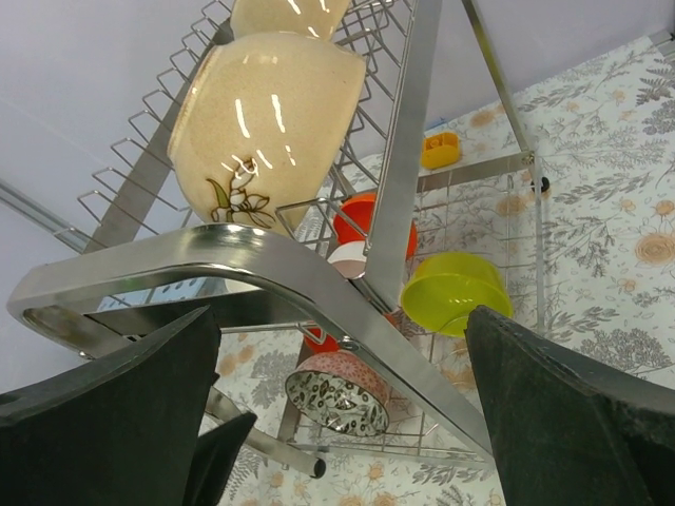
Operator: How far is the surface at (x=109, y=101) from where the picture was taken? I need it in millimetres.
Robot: 777 millimetres
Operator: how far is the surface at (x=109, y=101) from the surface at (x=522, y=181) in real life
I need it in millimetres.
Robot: 680 millimetres
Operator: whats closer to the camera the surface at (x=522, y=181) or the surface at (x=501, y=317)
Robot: the surface at (x=501, y=317)
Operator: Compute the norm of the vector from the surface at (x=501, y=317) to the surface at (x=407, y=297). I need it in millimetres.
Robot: 358 millimetres
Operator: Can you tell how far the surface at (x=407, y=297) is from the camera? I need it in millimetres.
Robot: 481 millimetres
